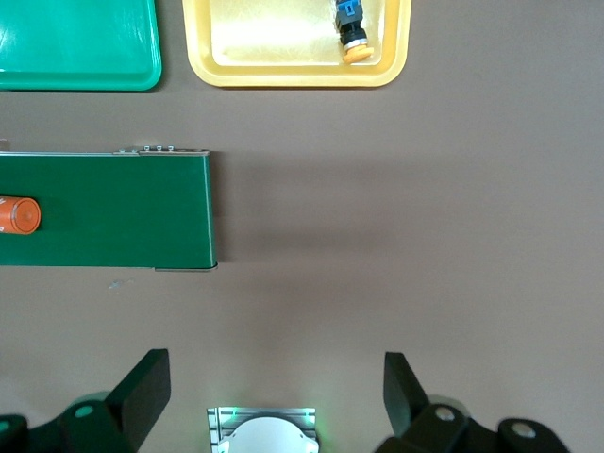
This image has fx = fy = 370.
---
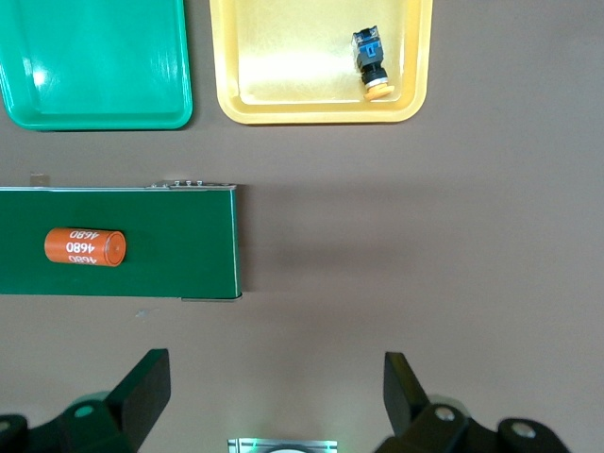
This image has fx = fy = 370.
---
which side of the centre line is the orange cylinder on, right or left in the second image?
left
